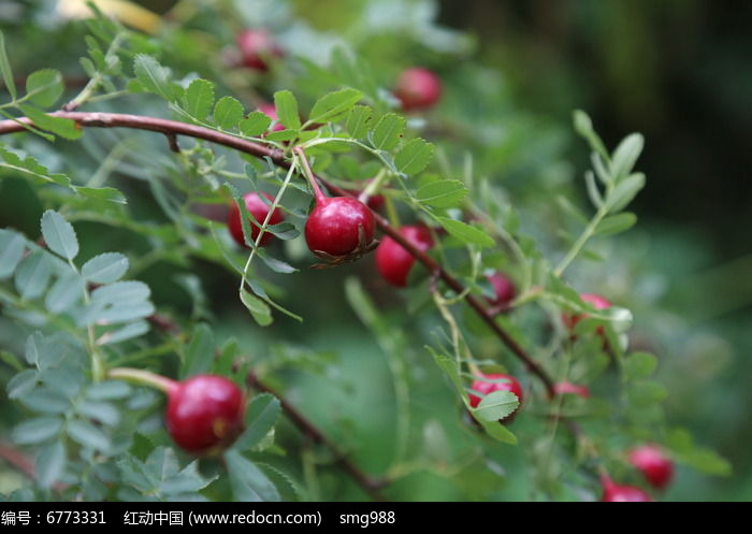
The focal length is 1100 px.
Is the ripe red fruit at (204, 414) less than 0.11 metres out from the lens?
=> No
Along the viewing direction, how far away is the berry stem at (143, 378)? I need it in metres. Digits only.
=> 0.177
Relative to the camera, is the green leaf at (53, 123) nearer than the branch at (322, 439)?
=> Yes
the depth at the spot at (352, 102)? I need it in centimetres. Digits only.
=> 16.7
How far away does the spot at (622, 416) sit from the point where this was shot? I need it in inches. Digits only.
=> 8.3
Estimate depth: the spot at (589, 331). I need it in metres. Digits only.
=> 0.202
